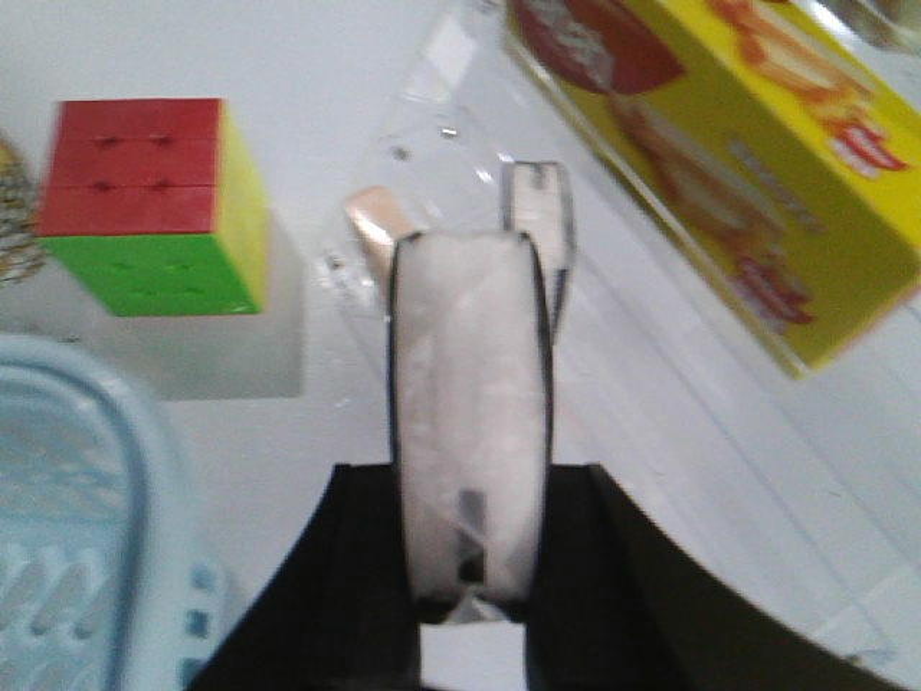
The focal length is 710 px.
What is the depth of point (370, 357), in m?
0.420
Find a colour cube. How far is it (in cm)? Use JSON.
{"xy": [154, 215], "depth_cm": 35.3}
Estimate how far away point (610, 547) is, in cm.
9.2
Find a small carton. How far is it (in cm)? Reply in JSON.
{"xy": [774, 154], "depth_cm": 21.3}
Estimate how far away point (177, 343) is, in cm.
42.0
